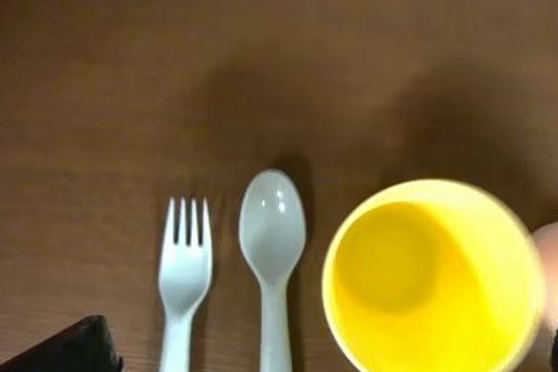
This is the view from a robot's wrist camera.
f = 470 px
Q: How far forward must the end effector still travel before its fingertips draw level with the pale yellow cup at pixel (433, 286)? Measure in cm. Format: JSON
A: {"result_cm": 12}
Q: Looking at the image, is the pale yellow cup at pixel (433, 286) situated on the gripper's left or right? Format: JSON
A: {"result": "right"}
